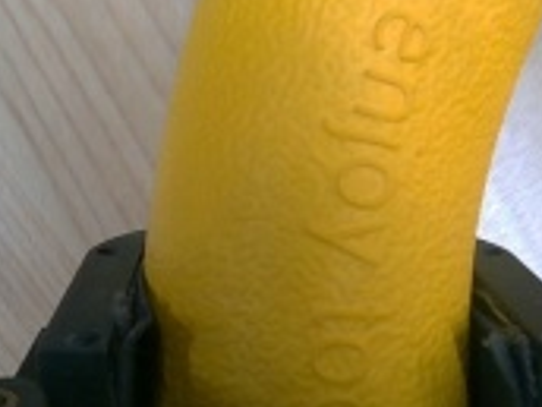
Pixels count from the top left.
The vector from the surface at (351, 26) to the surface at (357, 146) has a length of 0.011 meters.
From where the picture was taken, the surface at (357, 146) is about 0.066 meters away.
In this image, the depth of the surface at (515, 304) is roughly 0.080 meters.
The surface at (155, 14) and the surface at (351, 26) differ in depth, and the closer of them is the surface at (351, 26).
